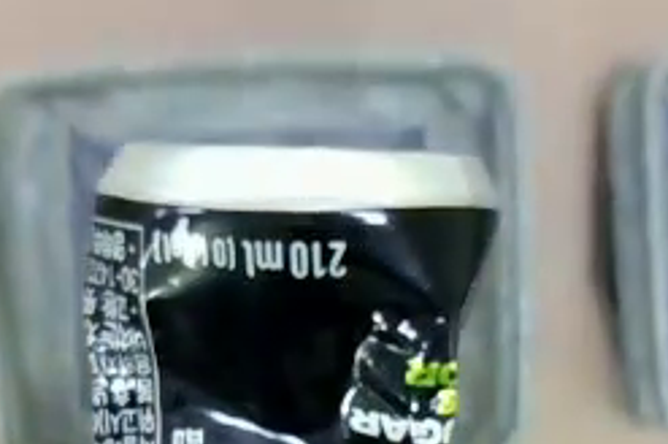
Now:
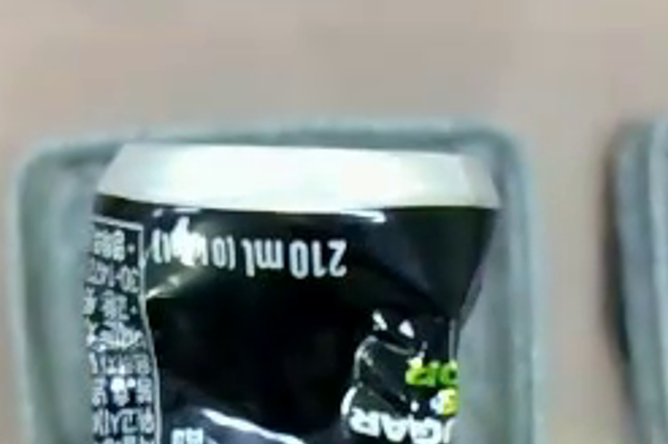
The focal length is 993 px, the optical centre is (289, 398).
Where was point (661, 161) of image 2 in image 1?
[656, 108]
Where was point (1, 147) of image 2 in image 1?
out of view
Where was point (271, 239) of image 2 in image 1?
moved
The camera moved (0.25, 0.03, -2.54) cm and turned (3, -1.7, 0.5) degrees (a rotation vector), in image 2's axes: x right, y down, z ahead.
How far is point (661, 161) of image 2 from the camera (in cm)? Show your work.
Same point in image 1: (656, 108)
Lens distortion: too large to triangulate
Depth by eye ≈ 53.2 cm
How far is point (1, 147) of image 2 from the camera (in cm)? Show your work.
Same point in image 1: out of view, so can't triangulate
Depth by eye ≈ 58.5 cm
